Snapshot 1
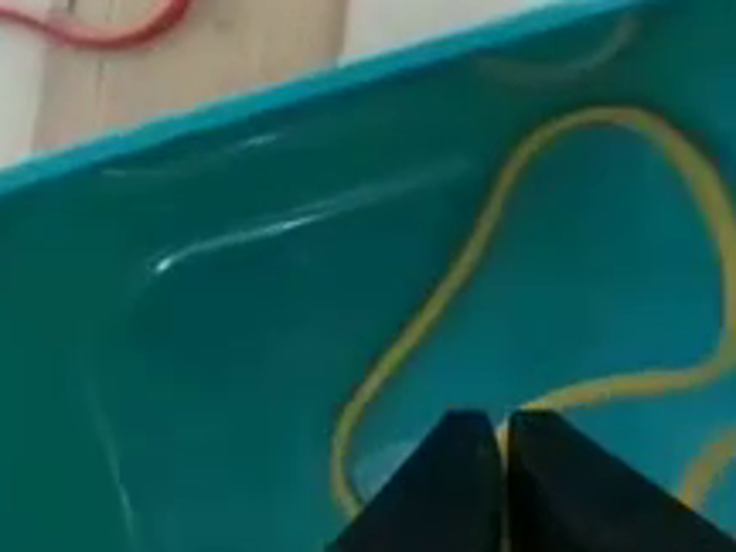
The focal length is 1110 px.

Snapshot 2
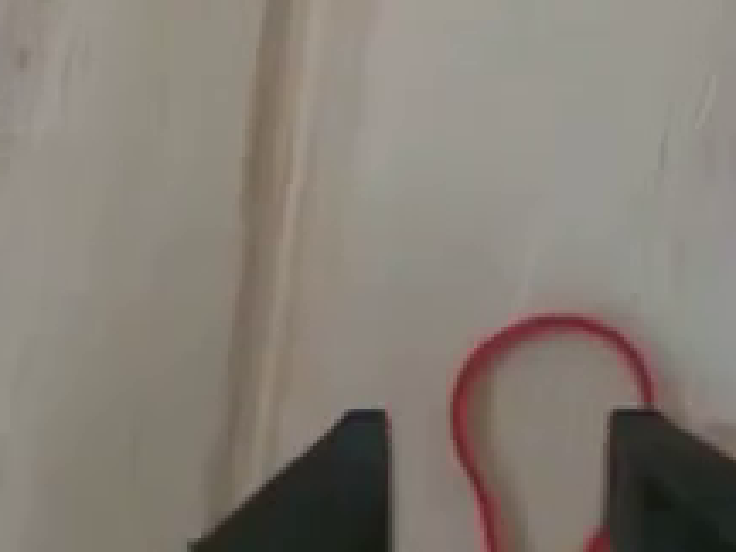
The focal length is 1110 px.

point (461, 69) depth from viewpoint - 17 centimeters
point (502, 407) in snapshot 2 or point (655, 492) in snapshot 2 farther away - Point (502, 407) in snapshot 2
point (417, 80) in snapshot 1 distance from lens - 15 centimeters
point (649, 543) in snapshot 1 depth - 8 centimeters
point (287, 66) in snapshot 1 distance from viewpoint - 16 centimeters
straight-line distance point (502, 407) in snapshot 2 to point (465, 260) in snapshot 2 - 2 centimeters
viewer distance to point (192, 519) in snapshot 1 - 17 centimeters
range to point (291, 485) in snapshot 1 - 17 centimeters
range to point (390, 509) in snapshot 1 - 8 centimeters
